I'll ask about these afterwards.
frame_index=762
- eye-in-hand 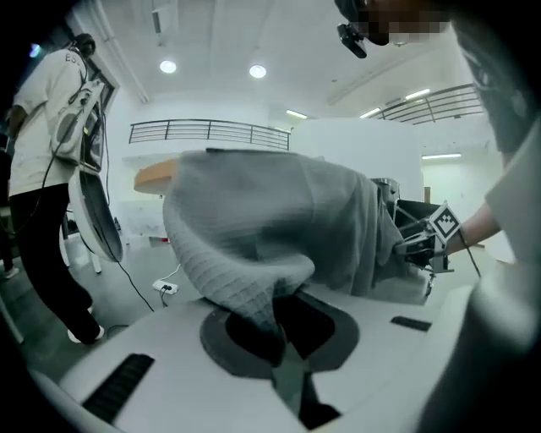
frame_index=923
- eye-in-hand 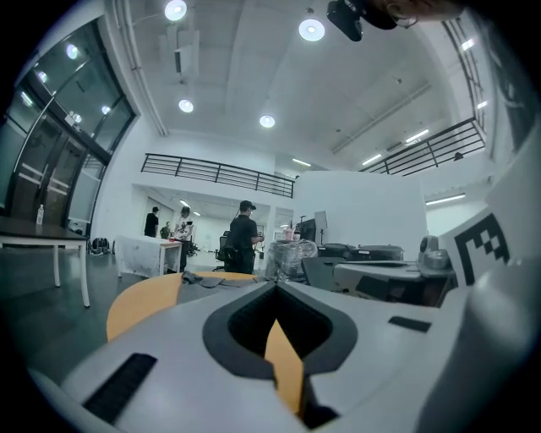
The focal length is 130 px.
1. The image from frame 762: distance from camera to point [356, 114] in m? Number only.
5.26
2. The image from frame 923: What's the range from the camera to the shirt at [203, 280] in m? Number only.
0.71
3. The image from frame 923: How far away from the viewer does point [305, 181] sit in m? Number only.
4.35
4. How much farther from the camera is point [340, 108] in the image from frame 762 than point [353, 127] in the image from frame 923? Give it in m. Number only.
0.79
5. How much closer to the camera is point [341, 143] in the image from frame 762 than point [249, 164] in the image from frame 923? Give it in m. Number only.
2.40
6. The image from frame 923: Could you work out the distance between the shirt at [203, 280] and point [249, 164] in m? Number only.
4.91
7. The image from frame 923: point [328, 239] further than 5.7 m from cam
No.
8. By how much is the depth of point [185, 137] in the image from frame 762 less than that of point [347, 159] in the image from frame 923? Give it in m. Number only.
3.01
